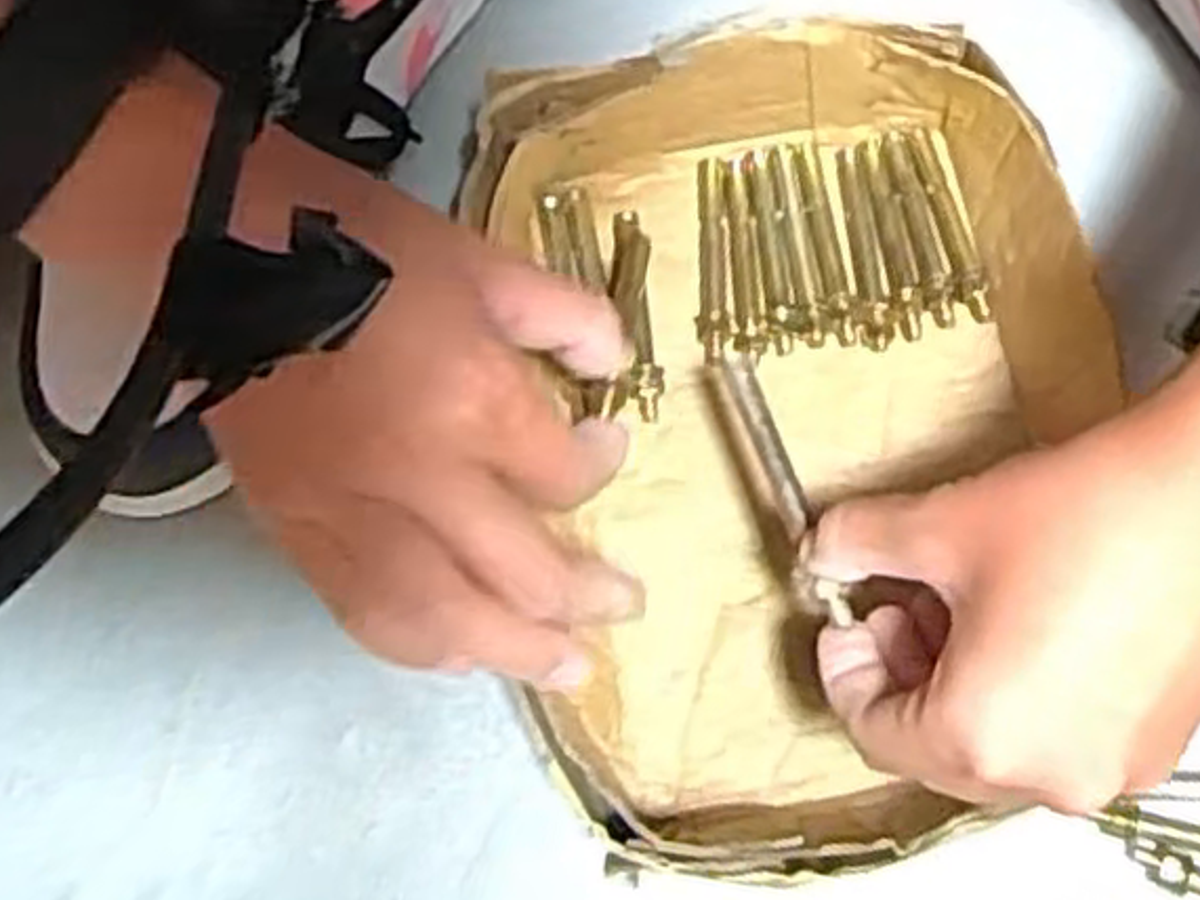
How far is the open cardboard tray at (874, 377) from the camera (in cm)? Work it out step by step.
Endpoints: (787, 17), (793, 883)
Physical span ≈ 25.1 cm
Span in the image = sqrt((793 - 787)^2 + (883 - 17)^2) = 866 px
Focal length ≈ 1420 px
Depth = focal length * physical span / span in the image = 1420 * 25.1 / 866 = 41.2 cm
